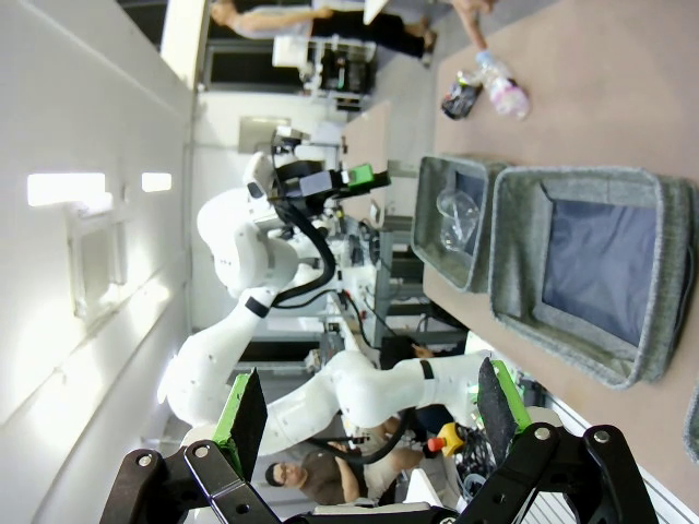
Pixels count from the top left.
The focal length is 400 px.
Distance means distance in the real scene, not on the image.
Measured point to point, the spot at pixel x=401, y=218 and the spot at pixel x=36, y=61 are 7 ft apart.
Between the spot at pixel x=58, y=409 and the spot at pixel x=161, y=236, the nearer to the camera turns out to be the spot at pixel x=58, y=409.
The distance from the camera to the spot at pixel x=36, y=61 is 5 ft.
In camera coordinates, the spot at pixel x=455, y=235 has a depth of 3 ft.
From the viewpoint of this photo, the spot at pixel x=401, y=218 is 7 ft away.
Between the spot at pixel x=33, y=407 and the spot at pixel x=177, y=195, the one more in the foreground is the spot at pixel x=33, y=407.
